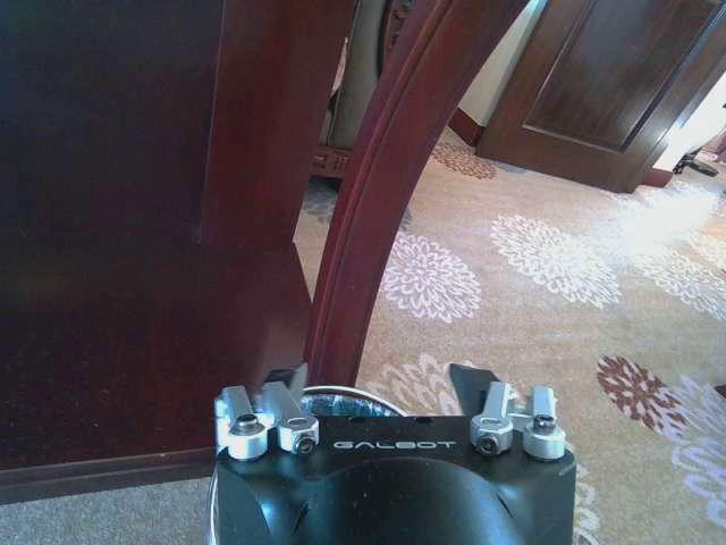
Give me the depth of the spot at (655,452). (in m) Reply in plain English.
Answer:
It's 0.874 meters away.
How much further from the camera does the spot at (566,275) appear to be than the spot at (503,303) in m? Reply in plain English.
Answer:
Looks like 0.208 meters.
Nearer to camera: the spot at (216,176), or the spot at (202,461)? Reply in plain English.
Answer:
The spot at (202,461) sits closer.
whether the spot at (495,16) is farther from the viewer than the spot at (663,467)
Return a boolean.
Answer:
false
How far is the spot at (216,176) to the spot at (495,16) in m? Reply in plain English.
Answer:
Straight line: 0.554 meters.
